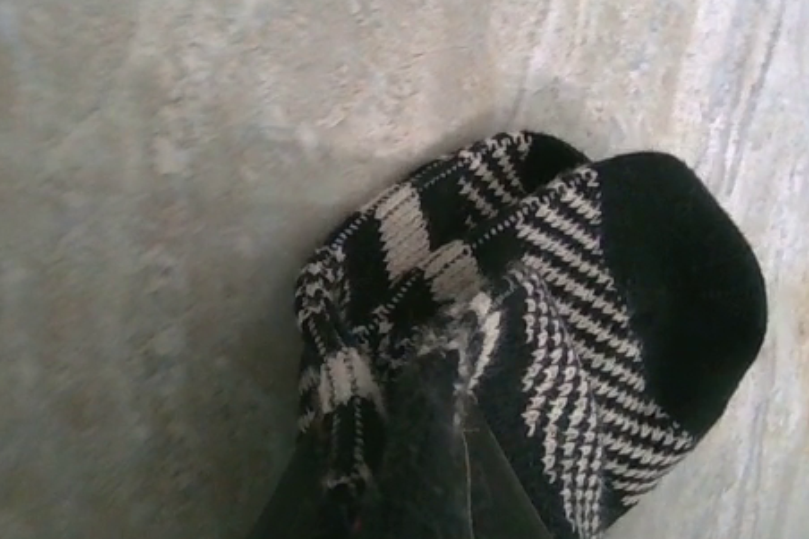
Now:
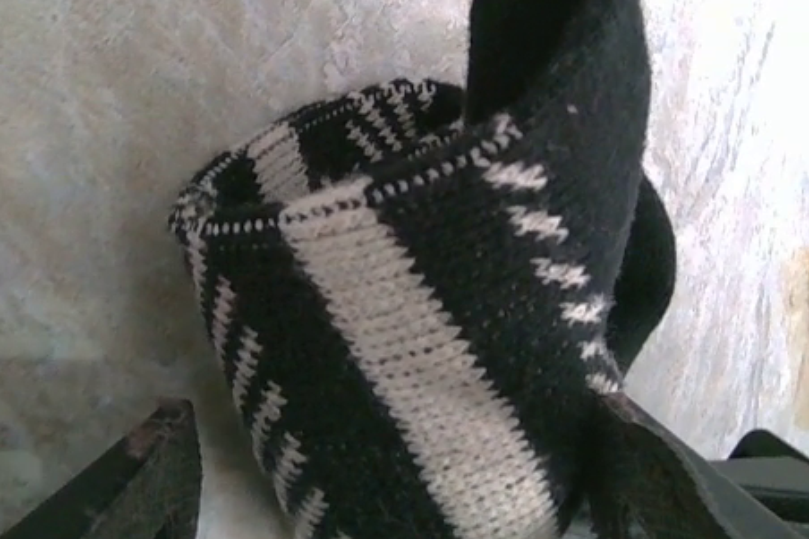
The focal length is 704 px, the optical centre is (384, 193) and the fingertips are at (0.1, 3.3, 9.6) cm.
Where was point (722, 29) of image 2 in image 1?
[716, 34]
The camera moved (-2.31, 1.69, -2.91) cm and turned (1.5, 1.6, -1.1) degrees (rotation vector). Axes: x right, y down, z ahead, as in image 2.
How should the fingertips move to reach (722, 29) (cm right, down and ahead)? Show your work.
Same point in image 1: (716, 34)
Lens distortion: small
With the camera's turn undone = (716, 34) rotated by (-1.5, -1.6, 1.1) degrees = (693, 61)
Parallax in y = 61 − 29 = 32 px
Pixels from centre = 61 − 193 = -132 px
Depth = (focal length × move down − pixels from centre × move ahead) / parallax = (704 × 1.69 − (-132) × (-2.91)) / 32 = (1189.76 − 384.12) / 32 = 805.64 / 32 = 25.2 cm
Right of the camera = (x − centre x) × depth / focal length = (722 − 384) × 25.2 / 704 = 12.1 cm
Down from the camera = (y − centre y) × depth / focal length = (29 − 193) × 25.2 / 704 = -5.9 cm
Offset = (right, down, depth) − fingertips = (12.1, -5.9, 25.2) − (0.1, 3.3, 9.6) = (12.0, -9.2, 15.6) cm
Is that point where the fingertips would close? no
